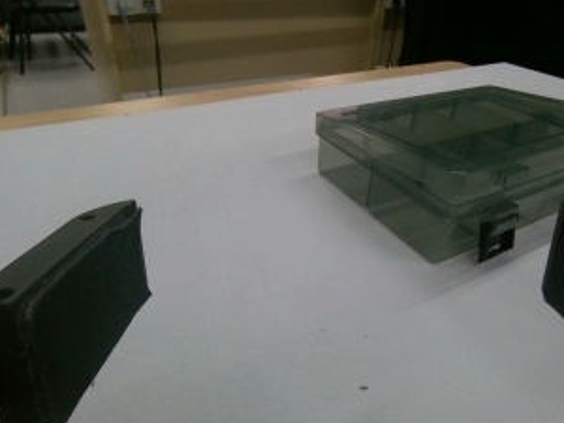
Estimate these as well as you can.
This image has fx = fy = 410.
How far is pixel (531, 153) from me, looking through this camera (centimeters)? 22.0 centimeters.
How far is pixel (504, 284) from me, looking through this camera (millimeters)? 219 millimeters.
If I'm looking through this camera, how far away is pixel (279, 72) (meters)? 1.780 meters.
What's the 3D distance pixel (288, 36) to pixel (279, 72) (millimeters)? 151 millimeters.
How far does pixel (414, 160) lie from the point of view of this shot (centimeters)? 22.0 centimeters.
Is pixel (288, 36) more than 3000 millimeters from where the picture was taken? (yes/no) No.
